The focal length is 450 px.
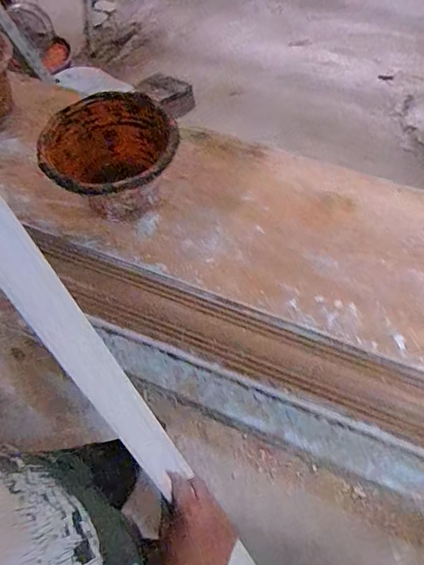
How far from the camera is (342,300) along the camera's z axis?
2.742 ft

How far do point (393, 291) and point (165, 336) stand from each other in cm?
43.6

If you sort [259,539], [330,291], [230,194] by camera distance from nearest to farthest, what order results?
[330,291] < [230,194] < [259,539]

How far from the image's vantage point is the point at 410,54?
92.77 inches

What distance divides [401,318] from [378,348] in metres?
0.080

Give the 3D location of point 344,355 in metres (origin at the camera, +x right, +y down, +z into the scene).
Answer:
(0.216, 0.119, 0.725)

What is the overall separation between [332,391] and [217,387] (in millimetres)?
187

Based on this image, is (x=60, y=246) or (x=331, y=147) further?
(x=331, y=147)

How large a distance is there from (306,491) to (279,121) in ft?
5.246

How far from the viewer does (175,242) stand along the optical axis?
2.978 ft

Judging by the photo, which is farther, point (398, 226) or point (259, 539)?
point (259, 539)

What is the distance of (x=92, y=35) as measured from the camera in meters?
2.511

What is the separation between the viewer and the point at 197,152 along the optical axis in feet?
3.378

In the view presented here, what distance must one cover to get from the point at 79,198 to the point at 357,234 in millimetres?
579

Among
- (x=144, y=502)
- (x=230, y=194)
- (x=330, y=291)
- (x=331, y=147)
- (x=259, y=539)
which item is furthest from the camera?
(x=331, y=147)

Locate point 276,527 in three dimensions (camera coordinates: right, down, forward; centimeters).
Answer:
(20.4, 77.2, 140.5)

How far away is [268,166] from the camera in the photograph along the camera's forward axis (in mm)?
995

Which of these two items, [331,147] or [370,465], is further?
[331,147]

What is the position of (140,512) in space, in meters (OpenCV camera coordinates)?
(-0.077, 0.249, 0.483)

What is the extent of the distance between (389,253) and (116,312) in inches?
21.13

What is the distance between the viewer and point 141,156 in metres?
0.952

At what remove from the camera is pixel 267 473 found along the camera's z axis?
144.2 cm

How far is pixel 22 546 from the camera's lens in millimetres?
302
